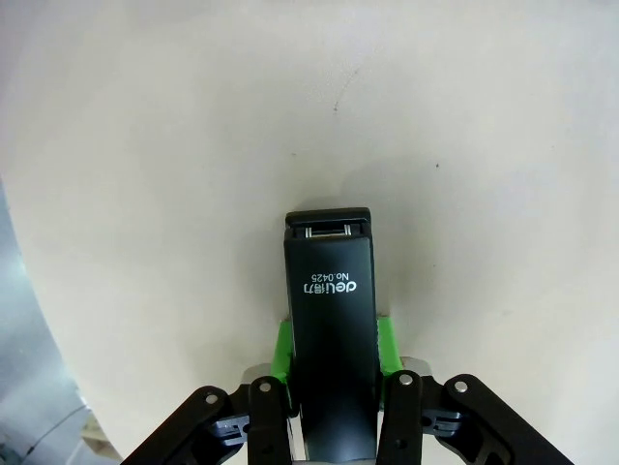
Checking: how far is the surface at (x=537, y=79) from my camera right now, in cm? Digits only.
11.1

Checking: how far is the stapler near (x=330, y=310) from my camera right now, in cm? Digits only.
10.9

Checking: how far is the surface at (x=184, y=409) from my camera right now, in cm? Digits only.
9.3

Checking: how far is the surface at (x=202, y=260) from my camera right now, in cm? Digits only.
14.7

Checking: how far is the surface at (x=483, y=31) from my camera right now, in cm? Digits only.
10.7

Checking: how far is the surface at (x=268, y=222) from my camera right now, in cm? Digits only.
13.9

